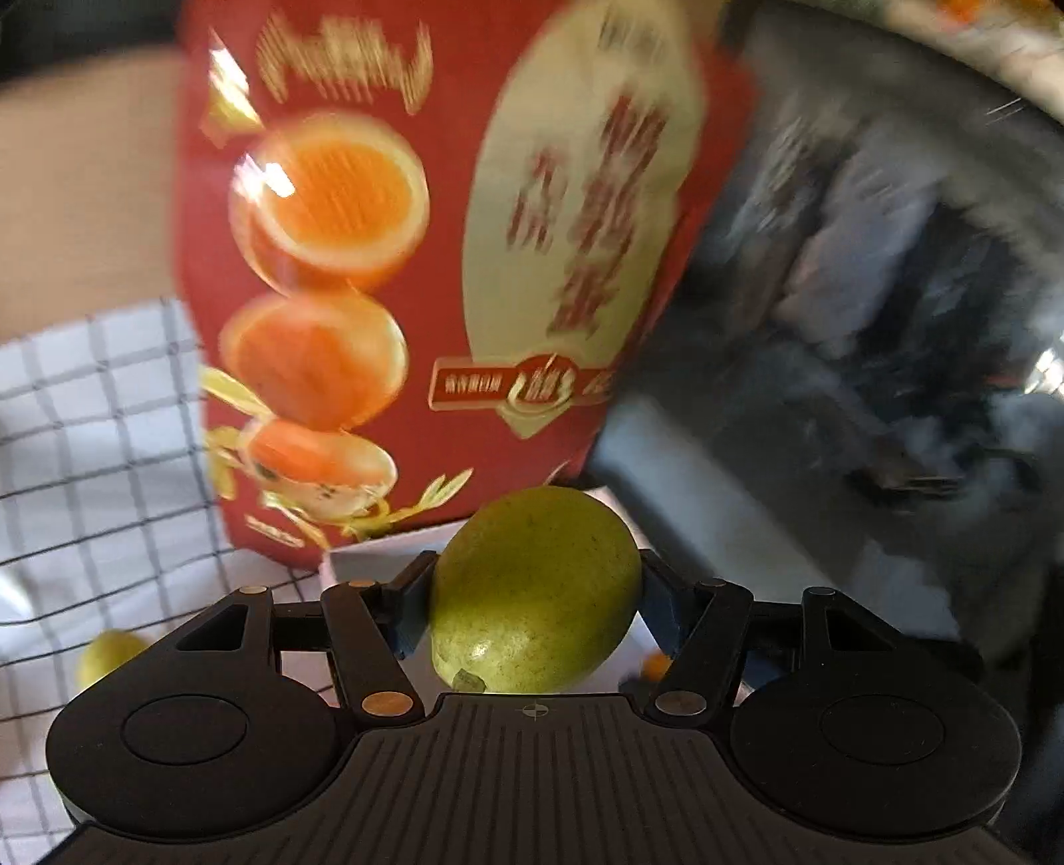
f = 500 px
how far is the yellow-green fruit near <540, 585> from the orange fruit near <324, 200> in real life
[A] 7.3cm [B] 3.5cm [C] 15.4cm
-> C
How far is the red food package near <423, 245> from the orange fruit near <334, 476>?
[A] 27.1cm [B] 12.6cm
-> B
